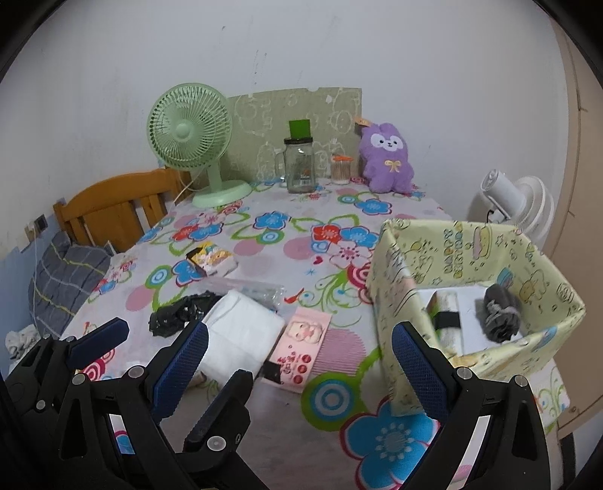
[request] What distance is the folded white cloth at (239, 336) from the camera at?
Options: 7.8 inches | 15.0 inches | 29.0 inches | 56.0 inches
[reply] 7.8 inches
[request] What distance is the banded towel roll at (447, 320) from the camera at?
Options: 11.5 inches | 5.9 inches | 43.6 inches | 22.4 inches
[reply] 5.9 inches
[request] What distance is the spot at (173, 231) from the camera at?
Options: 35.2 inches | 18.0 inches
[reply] 18.0 inches
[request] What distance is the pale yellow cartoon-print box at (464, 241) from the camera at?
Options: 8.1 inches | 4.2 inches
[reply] 8.1 inches
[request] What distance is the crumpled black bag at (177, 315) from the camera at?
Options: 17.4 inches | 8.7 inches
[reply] 8.7 inches
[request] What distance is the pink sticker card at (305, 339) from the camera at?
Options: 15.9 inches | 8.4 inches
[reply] 8.4 inches
